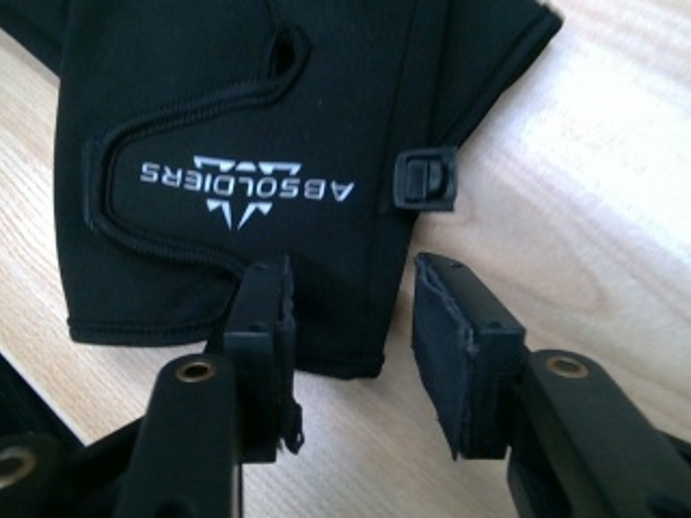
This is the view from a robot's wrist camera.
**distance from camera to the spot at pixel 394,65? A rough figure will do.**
11 cm

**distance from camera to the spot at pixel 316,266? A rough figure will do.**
9 cm

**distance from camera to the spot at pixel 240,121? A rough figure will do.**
11 cm

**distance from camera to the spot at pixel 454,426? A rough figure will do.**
8 cm

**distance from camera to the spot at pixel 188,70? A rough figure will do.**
11 cm

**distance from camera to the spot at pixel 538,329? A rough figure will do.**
12 cm

